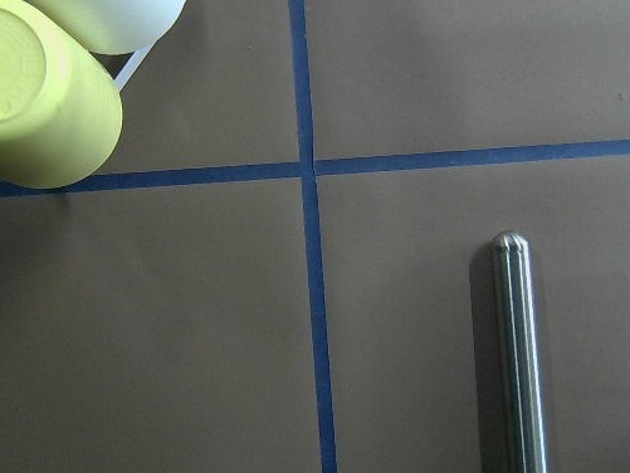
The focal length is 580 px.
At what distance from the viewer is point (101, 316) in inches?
14.86

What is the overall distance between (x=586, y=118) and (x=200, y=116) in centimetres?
24.7

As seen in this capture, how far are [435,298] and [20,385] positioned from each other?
0.884 ft

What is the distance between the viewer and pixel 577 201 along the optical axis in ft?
1.222

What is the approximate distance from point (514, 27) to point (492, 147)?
0.078 metres

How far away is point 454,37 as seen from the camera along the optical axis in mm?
366

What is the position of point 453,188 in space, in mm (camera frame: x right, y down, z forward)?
(89, -31, 372)

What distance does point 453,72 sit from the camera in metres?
0.368

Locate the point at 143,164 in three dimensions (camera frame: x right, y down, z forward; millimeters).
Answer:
(-108, -46, 372)

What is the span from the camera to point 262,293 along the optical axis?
14.82 inches

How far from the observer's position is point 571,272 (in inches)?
14.77

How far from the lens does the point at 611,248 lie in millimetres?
374

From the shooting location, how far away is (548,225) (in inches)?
14.70

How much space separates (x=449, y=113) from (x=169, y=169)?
18.2 centimetres

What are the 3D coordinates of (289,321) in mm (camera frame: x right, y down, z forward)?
(-16, 54, 377)

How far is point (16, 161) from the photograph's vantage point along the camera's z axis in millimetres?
245

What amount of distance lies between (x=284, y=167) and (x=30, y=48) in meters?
0.178

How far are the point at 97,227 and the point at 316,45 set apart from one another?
0.179 metres
